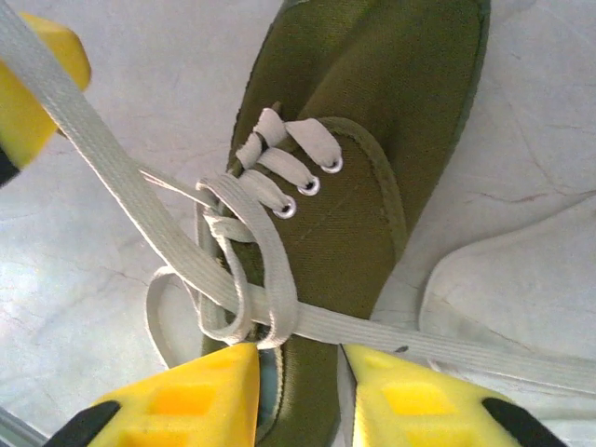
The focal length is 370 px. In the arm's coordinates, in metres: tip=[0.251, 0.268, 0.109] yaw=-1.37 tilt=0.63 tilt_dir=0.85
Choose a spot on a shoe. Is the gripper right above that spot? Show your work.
Shoe: pixel (384, 72)
Spot straight below the gripper: (348, 323)
Error right in the image: about 0.015 m
Error up in the image: about 0.092 m
Image right, in the arm's axes = (cos(yaw), sin(yaw)) = (cos(-1.37), sin(-1.37)) = (0.199, -0.980)
Image up, in the arm's axes = (-sin(yaw), cos(yaw)) = (0.980, 0.199)
Move = error right * image right + error up * image up = 0.015 * (0.199, -0.980) + 0.092 * (0.980, 0.199) = (0.093, 0.004) m
Target = tip + move = (0.251, 0.268) + (0.093, 0.004) = (0.344, 0.272) m
Length of the move = sqrt(0.093^2 + 0.004^2) = 0.093 m
Lined up (within 0.02 m)? 0.093 >= 0.02, so no
